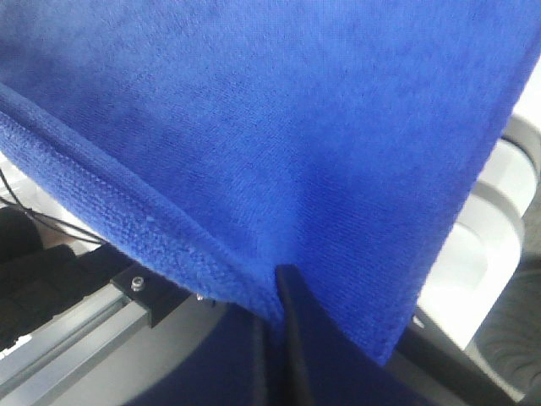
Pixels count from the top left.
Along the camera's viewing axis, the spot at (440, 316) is 466mm out.
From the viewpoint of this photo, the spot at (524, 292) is 1026mm away.
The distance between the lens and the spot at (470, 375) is 299mm.
